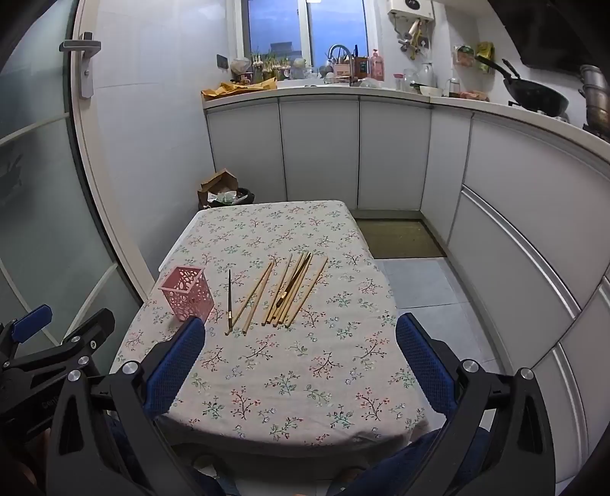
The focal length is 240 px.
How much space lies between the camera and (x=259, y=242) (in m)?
0.693

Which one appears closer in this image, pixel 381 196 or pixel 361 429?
pixel 361 429

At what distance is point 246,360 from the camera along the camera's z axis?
0.383 meters

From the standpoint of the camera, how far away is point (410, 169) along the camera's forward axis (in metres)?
1.157

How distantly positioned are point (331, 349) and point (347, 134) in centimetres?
105.6

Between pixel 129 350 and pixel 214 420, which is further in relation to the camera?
pixel 129 350

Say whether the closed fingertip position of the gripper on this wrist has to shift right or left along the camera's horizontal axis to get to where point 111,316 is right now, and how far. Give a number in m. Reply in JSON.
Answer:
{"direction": "left", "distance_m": 0.138}

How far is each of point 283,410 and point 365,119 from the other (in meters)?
1.223

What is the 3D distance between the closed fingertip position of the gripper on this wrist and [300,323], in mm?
335

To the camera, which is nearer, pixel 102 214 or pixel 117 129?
pixel 102 214

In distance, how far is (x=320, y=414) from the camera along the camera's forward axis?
29.4 centimetres

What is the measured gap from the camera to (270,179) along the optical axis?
1.252m

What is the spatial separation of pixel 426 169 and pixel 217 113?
119.6 cm

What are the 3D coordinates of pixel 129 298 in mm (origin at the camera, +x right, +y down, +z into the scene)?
(-430, 115, 467)

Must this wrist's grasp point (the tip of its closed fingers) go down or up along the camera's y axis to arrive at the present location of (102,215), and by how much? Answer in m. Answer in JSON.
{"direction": "up", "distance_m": 0.117}

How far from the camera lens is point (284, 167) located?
47.63 inches

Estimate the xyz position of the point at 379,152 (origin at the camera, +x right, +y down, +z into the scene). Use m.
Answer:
(0.422, -0.536, 1.124)

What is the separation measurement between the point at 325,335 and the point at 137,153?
80.3 cm

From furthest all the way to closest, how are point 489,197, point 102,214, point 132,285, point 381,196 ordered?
point 381,196 → point 489,197 → point 132,285 → point 102,214

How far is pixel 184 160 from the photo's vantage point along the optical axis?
91.0cm

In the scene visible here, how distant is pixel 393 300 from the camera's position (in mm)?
477

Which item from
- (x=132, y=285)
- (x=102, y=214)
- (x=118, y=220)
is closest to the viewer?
(x=102, y=214)

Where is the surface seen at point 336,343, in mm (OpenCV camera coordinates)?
(64, 164, 404)

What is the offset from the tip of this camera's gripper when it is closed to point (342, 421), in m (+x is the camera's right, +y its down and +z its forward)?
(0.062, 0.214, 0.152)

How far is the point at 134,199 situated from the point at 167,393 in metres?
0.782

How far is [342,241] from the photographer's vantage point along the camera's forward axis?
0.671 meters

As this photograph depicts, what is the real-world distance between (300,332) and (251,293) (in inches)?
6.14
